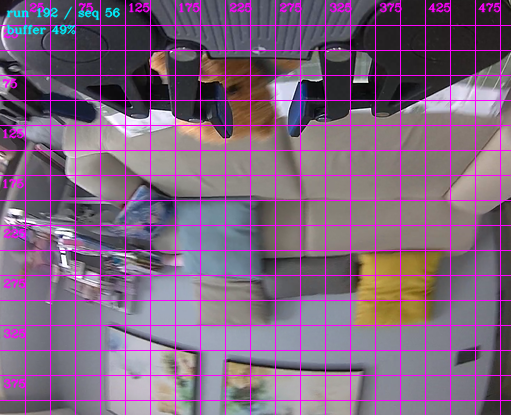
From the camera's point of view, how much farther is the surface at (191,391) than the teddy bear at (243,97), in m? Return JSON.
{"result_m": 1.067}
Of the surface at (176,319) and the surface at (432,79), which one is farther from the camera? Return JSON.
{"result": "surface at (176,319)"}
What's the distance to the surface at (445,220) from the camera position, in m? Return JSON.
{"result_m": 1.045}
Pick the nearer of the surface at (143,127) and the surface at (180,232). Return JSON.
{"result": "surface at (143,127)"}
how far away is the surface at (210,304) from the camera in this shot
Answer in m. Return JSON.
{"result_m": 1.385}
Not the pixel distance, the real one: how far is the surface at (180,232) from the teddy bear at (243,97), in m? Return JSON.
{"result_m": 1.155}
